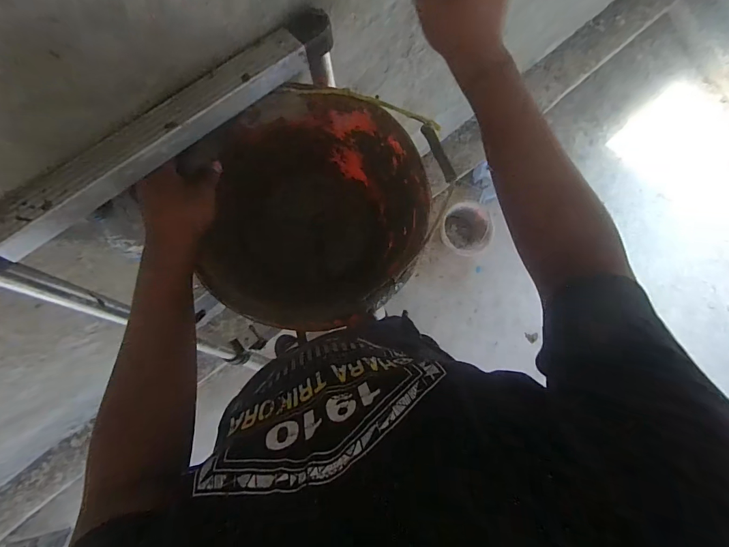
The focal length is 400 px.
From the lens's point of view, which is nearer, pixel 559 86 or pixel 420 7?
pixel 420 7

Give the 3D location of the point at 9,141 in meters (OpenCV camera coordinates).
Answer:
(-0.275, -0.102, 0.308)

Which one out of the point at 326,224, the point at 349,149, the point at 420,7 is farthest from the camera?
the point at 326,224

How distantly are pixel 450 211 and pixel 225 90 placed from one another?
1883mm

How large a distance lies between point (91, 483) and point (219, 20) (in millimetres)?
436

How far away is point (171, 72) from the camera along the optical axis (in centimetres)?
36.9

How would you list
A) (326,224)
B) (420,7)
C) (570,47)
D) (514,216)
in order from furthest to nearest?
(570,47) > (326,224) > (514,216) > (420,7)

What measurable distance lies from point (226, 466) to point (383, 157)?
391 mm

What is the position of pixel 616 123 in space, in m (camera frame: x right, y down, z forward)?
(1.415, -0.841, 2.241)

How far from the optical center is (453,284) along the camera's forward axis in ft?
7.066

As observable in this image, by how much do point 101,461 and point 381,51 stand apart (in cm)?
65.6

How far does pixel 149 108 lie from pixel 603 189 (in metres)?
2.504

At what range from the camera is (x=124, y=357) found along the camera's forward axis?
40.2cm

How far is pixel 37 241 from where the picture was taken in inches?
14.29

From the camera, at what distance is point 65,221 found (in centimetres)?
36.6

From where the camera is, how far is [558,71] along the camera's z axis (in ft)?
6.877

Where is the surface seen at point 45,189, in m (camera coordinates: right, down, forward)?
(-0.285, -0.074, 0.355)

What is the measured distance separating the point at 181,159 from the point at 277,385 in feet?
0.905

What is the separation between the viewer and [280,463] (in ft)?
0.888

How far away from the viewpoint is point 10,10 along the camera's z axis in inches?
9.06

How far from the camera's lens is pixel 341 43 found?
53.1cm

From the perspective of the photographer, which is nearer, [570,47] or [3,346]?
[3,346]

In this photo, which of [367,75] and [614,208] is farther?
[614,208]
